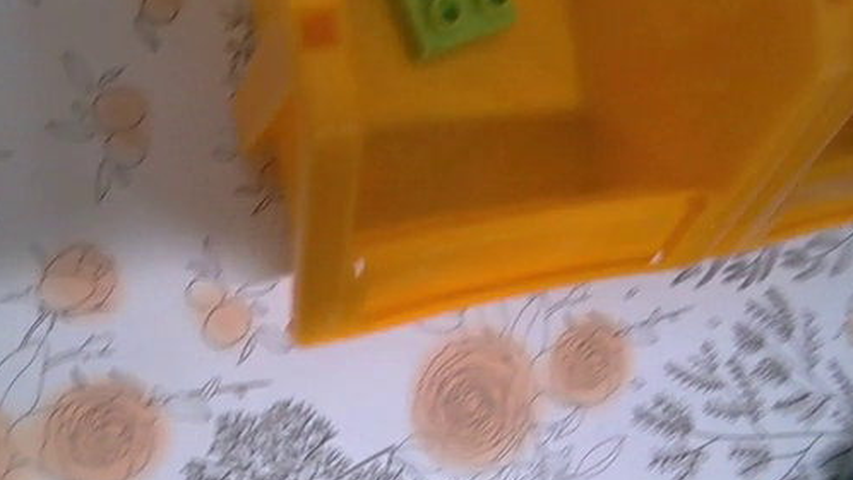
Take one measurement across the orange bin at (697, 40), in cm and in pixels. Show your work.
Physical size ~ 14.5 cm
Edges: (237, 121), (848, 116)
Size in pixels = sqrt((848 - 237)**2 + (121 - 116)**2) = 611 px
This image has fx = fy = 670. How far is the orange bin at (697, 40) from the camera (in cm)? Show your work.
Depth = focal length * physical size / size in pixels = 670 * 14.5 / 611 = 15.9 cm
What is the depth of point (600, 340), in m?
0.214
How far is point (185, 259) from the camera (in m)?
0.176
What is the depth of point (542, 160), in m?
0.204
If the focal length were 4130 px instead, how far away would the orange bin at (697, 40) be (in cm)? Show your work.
Depth = focal length * physical size / size in pixels = 4130 * 14.5 / 611 = 98.0 cm
